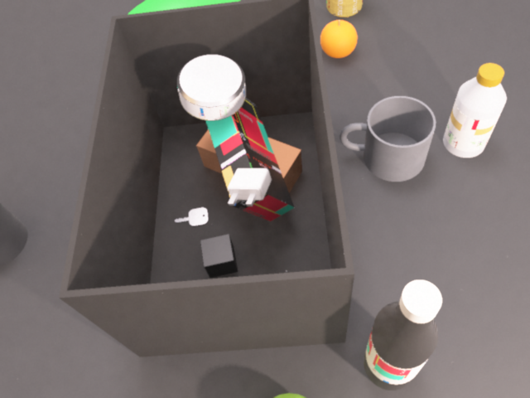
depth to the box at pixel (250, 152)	60.7 cm
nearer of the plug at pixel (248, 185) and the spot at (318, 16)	the plug at pixel (248, 185)
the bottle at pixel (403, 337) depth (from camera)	42.4 cm
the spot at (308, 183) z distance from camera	71.9 cm
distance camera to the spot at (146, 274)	64.9 cm
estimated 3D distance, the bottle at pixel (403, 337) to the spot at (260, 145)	32.3 cm
